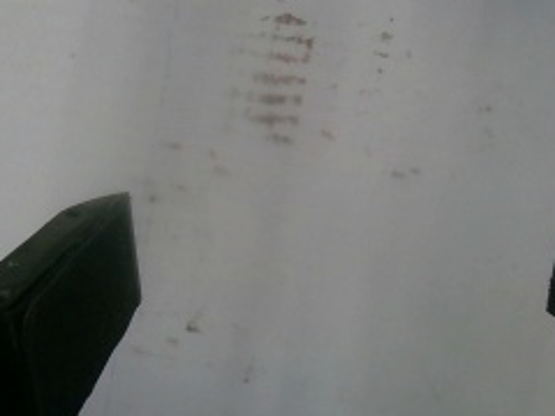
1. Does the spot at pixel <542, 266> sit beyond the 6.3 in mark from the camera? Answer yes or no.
yes
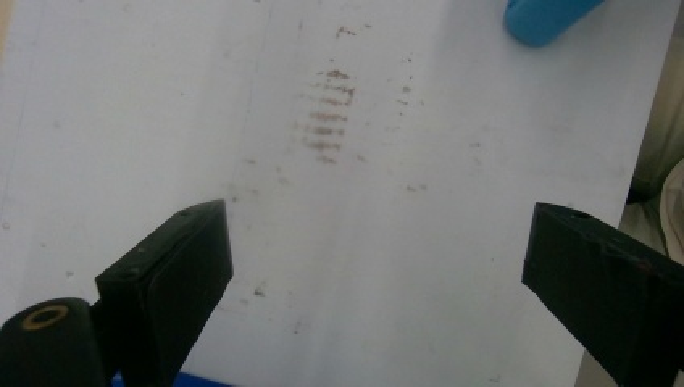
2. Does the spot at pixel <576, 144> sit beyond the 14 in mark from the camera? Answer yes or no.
no
